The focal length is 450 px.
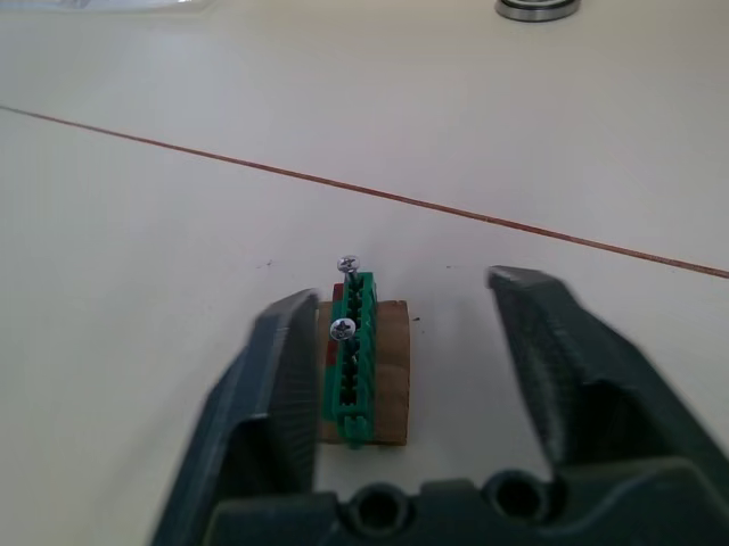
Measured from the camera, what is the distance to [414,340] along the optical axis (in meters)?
0.135

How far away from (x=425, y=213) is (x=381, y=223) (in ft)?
0.056

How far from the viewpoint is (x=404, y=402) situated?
11.8cm

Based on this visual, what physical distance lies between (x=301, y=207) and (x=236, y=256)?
0.032m

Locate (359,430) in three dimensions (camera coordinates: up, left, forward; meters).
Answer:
(-0.038, 0.001, 0.106)

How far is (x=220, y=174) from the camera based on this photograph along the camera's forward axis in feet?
0.662

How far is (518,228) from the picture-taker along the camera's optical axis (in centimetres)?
15.4

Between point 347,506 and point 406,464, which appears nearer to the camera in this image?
point 347,506

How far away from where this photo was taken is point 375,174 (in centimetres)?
18.4

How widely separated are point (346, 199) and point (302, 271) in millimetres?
38

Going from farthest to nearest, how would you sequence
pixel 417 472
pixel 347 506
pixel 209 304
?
pixel 209 304 → pixel 417 472 → pixel 347 506

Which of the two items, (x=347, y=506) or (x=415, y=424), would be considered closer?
(x=347, y=506)

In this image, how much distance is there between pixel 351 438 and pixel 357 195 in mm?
100

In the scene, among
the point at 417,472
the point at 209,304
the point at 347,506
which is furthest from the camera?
the point at 209,304

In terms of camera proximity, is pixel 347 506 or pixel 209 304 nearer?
pixel 347 506

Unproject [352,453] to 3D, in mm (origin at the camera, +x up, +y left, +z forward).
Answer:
(-49, 3, 120)

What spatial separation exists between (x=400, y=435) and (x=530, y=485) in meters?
0.055

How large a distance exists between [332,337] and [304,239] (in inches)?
2.38

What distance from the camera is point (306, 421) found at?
84 mm

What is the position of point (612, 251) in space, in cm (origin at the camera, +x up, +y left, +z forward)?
(0.7, -8.0, 14.1)

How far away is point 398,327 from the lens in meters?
0.129

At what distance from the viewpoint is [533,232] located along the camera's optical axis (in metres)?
0.152

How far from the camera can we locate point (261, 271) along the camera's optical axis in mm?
161
